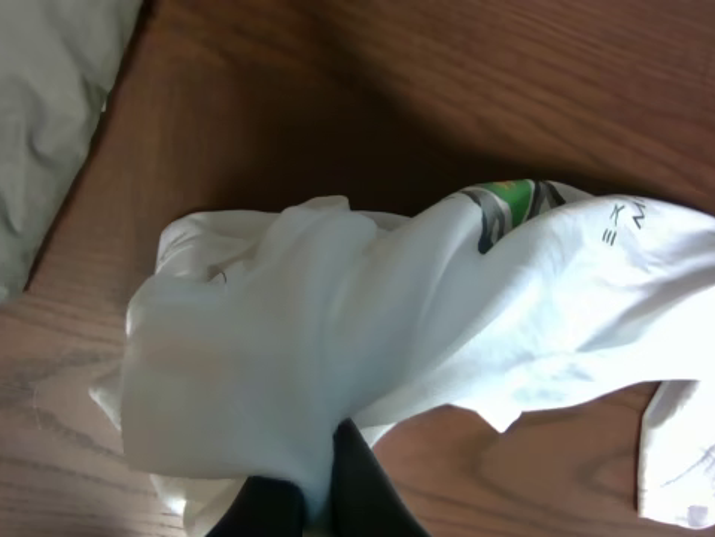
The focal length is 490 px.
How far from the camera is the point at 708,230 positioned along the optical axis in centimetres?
36.2

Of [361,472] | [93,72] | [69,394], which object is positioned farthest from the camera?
[69,394]

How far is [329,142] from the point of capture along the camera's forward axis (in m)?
0.310

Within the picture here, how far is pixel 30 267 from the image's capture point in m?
0.263

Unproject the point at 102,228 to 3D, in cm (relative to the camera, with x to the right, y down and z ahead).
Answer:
(-15.1, -2.3, 27.4)

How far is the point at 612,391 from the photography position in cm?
37.7

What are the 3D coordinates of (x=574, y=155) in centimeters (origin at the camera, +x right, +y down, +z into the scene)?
(15.5, -8.1, 36.1)

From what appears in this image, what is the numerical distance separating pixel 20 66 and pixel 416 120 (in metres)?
0.228

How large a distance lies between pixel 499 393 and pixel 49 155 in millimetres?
294

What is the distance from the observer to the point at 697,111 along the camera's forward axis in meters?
0.390

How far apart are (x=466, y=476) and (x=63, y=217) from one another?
0.314 m

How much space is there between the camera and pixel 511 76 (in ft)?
1.131

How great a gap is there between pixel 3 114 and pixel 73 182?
55 mm

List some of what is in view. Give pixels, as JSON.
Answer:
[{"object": "T-shirt", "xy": [434, 328]}]

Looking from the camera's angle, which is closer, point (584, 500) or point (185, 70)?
point (185, 70)

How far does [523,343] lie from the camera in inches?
11.89

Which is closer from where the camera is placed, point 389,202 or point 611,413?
point 389,202

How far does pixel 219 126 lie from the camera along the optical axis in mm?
291
